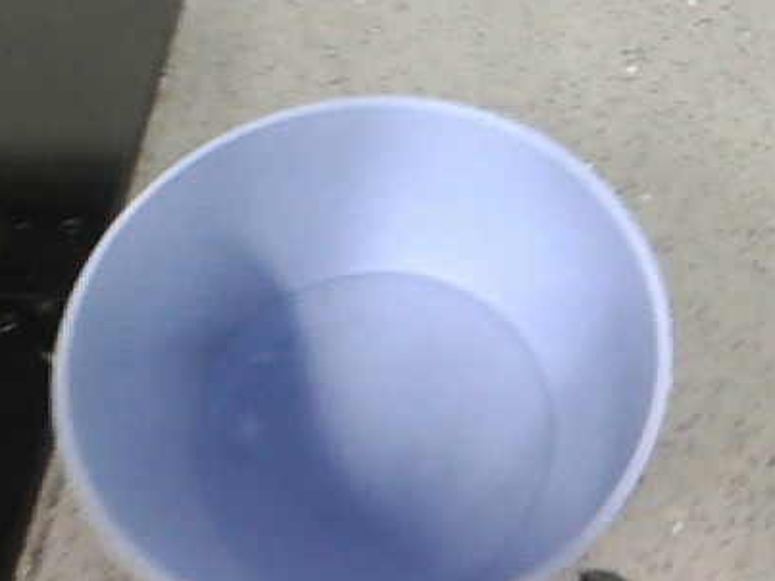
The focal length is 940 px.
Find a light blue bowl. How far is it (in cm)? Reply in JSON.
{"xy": [364, 366], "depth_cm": 29.0}
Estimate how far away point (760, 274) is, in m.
0.30
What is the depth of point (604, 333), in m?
0.25
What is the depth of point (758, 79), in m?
0.34
